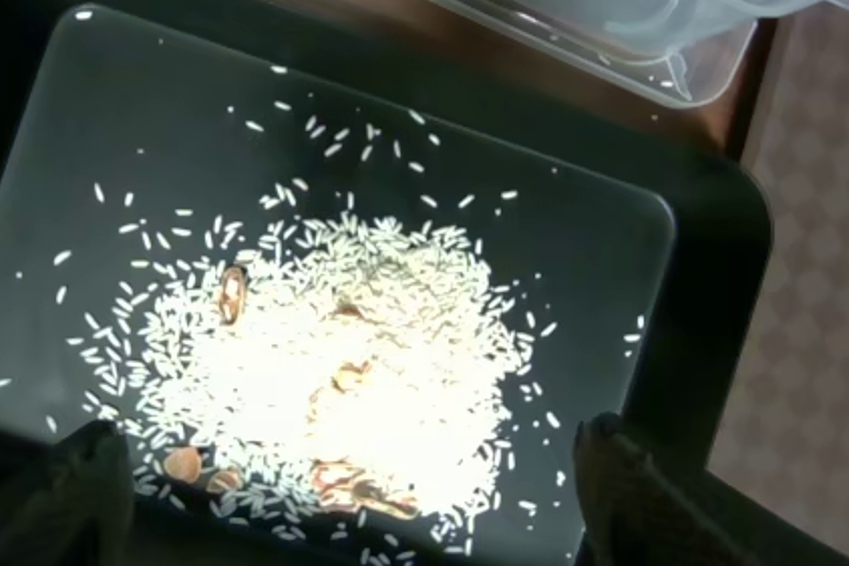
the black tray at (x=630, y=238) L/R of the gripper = right
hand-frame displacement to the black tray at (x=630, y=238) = right 11.0 cm, down 4.5 cm and forward 15.3 cm
